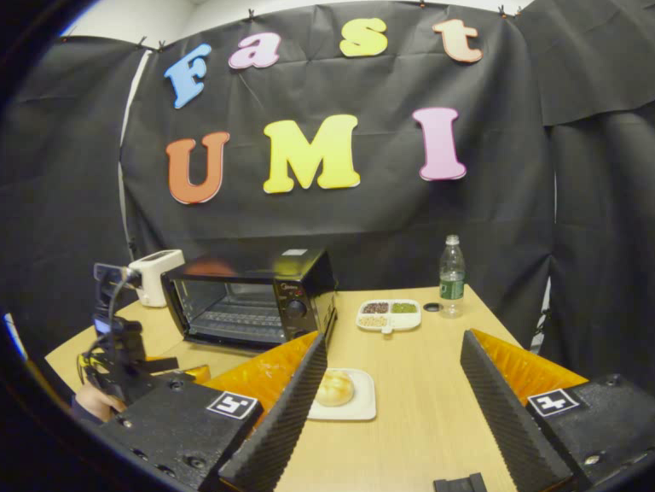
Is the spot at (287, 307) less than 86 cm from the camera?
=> Yes.
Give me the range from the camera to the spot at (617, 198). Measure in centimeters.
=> The spot at (617, 198) sits about 42.8 cm away.
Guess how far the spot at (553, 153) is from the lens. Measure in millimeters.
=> It's about 690 mm away.
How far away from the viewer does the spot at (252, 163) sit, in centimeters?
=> Depth: 96.3 cm.
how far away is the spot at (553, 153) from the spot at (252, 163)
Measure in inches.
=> 45.1 in or so.
